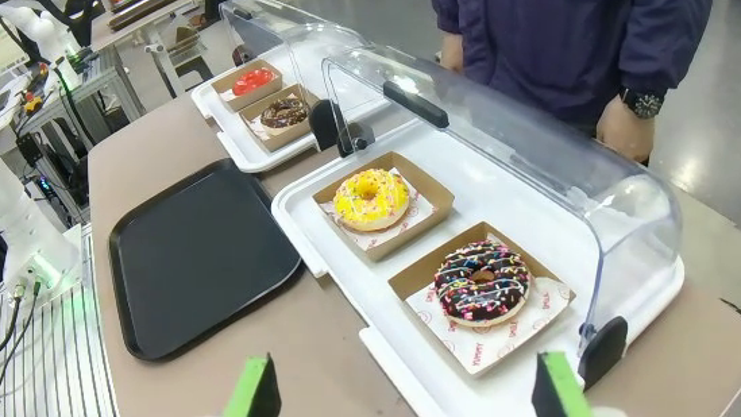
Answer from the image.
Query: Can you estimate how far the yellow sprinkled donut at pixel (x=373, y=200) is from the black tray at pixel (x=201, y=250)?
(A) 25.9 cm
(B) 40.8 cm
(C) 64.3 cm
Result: (A)
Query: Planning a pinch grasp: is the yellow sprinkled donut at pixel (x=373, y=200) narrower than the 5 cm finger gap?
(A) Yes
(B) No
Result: (B)
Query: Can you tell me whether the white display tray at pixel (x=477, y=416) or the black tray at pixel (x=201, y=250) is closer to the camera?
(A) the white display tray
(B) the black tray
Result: (A)
